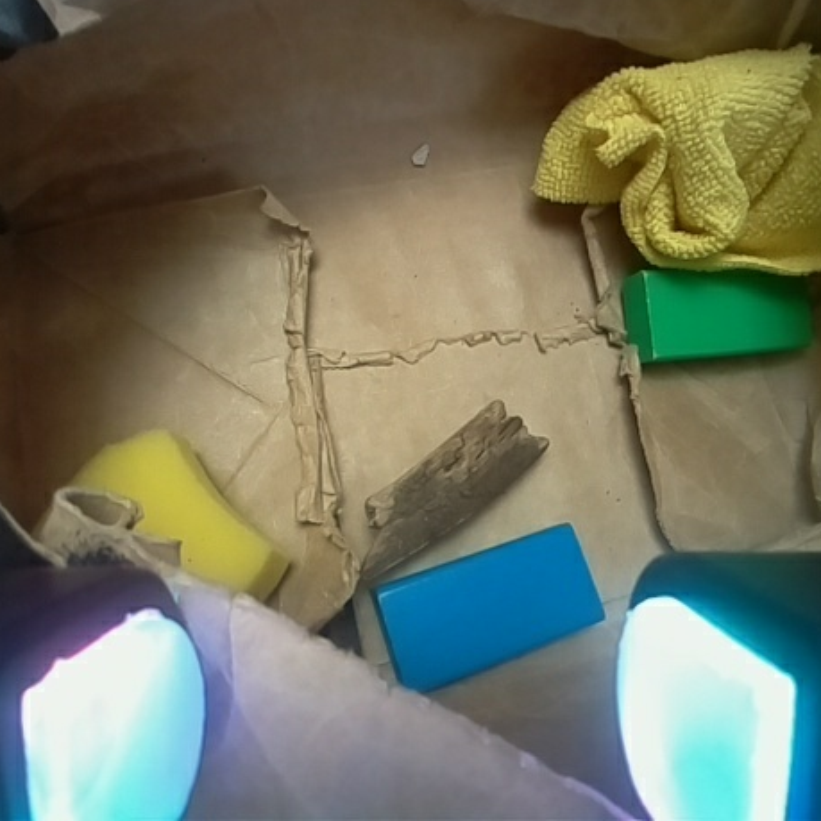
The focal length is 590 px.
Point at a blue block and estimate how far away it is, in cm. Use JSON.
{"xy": [462, 616], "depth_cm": 16.7}
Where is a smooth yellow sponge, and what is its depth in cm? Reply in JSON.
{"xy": [156, 471], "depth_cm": 14.7}
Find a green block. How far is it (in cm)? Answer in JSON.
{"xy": [680, 315], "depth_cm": 18.6}
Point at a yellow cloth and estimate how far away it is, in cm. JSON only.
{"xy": [748, 160], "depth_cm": 15.6}
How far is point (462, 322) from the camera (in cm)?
20.0
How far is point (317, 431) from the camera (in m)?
0.18
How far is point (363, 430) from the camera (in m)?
0.19
